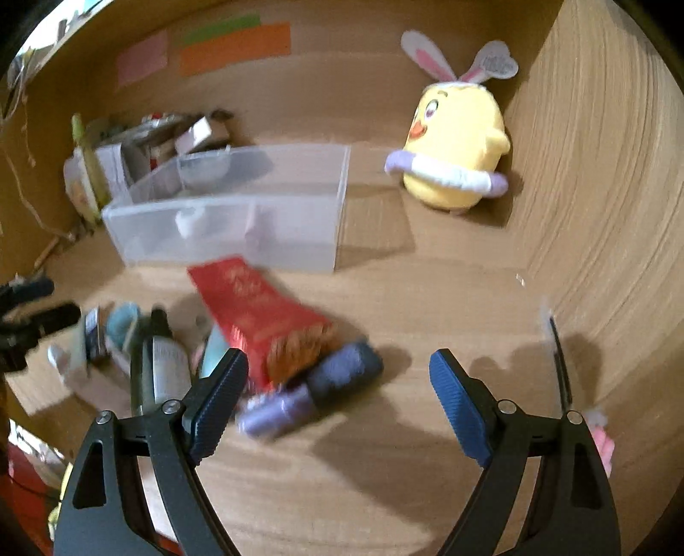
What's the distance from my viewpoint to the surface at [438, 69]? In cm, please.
Roughly 25.8 centimeters

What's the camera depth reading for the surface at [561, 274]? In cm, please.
Roughly 18.5 centimeters

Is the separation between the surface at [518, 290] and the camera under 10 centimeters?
No

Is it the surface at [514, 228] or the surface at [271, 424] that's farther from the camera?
The surface at [514, 228]

